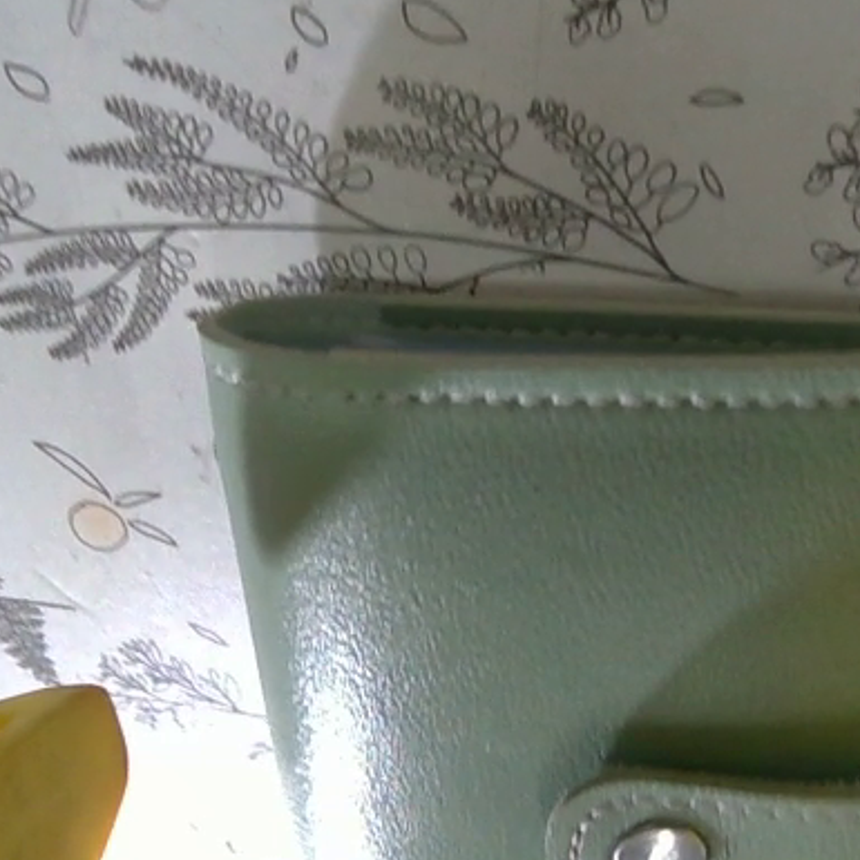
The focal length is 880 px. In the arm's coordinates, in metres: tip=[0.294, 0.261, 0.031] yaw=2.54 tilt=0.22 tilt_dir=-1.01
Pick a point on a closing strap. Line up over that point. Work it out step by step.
Closing strap: pixel (689, 849)
Where the gripper would land: (544, 724)
Offset right in the image ≈ 0.016 m
Offset up in the image ≈ -0.006 m
Image right, in the arm's axes = (cos(yaw), sin(yaw)) = (cos(2.54), sin(2.54)) = (-0.824, 0.566)
Image up, in the arm's axes = (-sin(yaw), cos(yaw)) = (-0.566, -0.824)
Move = offset right × image right + offset up × image up = 0.016 × (-0.824, 0.566) + (-0.006) × (-0.566, -0.824) = (-0.010, 0.014) m
Goal = tip + move = (0.294, 0.261) + (-0.010, 0.014) = (0.284, 0.275) m
Length of the move = √((-0.010)² + 0.014²) = 0.017 m
Already lined up (within 0.02 m)? 0.017 < 0.02, so yes
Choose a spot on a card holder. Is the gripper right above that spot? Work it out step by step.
Card holder: pixel (588, 570)
Where the gripper would land: (544, 724)
Offset right in the image ≈ 0.006 m
Offset up in the image ≈ 0.022 m
Image right, in the arm's axes = (cos(yaw), sin(yaw)) = (cos(2.54), sin(2.54)) = (-0.824, 0.566)
Image up, in the arm's axes = (-sin(yaw), cos(yaw)) = (-0.566, -0.824)
Move = offset right × image right + offset up × image up = 0.006 × (-0.824, 0.566) + 0.022 × (-0.566, -0.824) = (-0.017, -0.015) m
Goal = tip + move = (0.294, 0.261) + (-0.017, -0.015) = (0.277, 0.246) m
Length of the move = √((-0.017)² + (-0.015)²) = 0.023 m
Lined up (within 0.02 m)? 0.023 ≥ 0.02, so no
